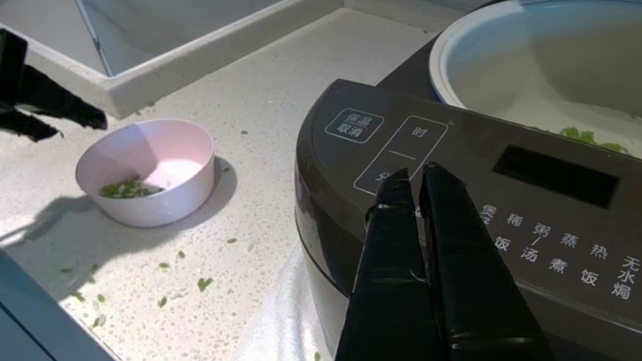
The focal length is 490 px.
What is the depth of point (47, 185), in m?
0.476
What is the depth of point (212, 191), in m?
0.464
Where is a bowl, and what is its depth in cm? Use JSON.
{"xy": [160, 150], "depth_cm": 48.8}
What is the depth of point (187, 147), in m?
0.486
